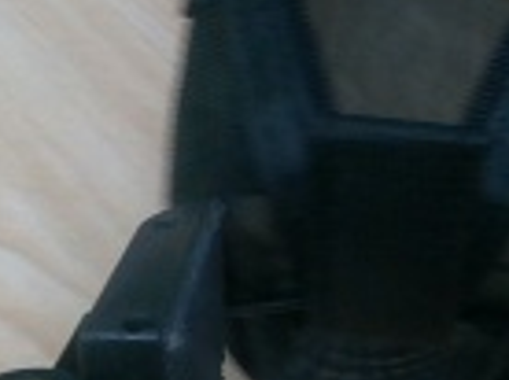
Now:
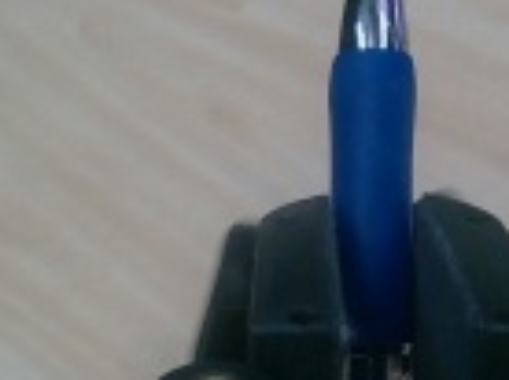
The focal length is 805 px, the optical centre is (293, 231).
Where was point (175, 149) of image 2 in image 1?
hidden
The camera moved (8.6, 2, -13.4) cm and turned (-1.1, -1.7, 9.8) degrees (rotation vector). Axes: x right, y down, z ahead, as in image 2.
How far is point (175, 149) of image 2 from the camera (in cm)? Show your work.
Same point in image 1: hidden, so can't triangulate
Estimated depth ≈ 31.2 cm
